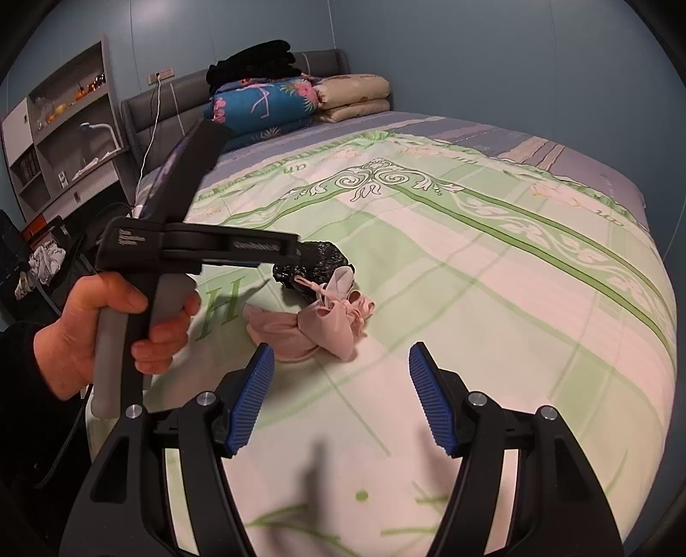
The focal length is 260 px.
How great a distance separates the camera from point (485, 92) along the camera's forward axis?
1.08 meters

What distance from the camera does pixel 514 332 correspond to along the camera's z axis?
7.53 inches

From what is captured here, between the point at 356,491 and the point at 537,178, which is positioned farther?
the point at 537,178

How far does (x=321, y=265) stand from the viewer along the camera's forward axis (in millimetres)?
233

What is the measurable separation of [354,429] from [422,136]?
1075 mm

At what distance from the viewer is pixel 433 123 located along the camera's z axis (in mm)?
1188

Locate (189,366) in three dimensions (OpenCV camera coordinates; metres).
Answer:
(-0.145, 0.083, 0.209)

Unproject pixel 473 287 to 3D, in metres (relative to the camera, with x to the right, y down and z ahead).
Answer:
(0.131, 0.009, 0.244)

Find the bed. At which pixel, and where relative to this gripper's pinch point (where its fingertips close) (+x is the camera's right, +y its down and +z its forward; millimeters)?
(536, 300), offset (189, -14, 79)

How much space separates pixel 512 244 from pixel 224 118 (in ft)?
4.38

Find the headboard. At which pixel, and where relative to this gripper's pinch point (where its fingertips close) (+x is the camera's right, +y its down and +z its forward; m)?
(172, 98), offset (-1.144, -1.238, 1.040)

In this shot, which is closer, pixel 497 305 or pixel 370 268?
pixel 497 305

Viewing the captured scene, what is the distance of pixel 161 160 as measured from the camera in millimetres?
1320

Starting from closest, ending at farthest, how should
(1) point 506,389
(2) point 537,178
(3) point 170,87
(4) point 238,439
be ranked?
(4) point 238,439, (1) point 506,389, (2) point 537,178, (3) point 170,87

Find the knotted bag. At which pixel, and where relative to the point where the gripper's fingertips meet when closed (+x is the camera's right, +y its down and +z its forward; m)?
(317, 325), offset (-0.020, -0.002, 0.061)

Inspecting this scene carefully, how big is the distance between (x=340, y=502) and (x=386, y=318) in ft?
0.53

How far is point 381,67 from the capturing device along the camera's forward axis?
1521 mm

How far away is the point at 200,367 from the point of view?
20.6 centimetres

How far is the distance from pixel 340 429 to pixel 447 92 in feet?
6.00

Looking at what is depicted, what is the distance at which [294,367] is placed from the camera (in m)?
0.21
